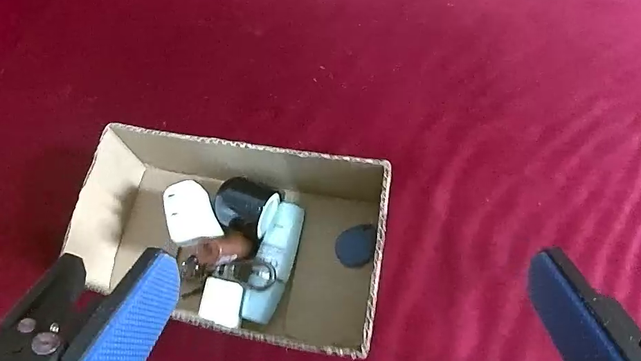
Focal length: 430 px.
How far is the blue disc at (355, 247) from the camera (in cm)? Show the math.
Physical size ~ 3.1 cm
Edges: (355, 224), (355, 268)
Size in the image = 268 - 224 = 44 px
Depth = focal length * physical size / size in the image = 430 * 3.1 / 44 = 30.3 cm
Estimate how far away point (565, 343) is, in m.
0.085
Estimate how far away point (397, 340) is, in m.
0.262
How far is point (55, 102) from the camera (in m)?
0.373
